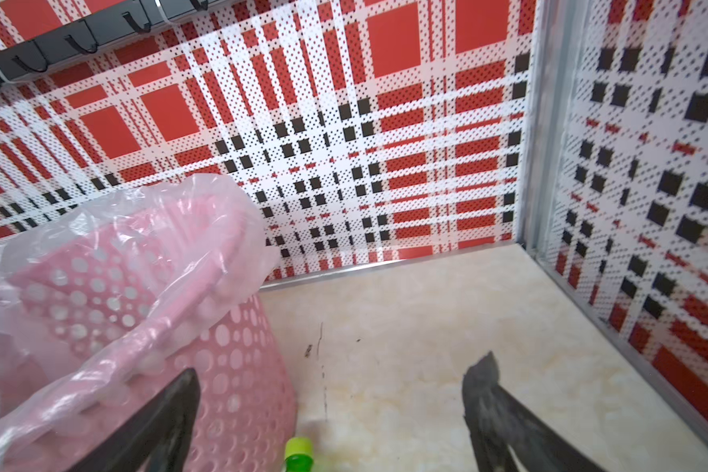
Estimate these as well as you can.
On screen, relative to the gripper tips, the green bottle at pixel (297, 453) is lower.
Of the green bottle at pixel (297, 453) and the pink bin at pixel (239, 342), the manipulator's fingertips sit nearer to the pink bin.
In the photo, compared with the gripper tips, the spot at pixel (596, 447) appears lower.
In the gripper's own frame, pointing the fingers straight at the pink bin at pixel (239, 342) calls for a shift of 7.1 cm to the left and 8.2 cm down.
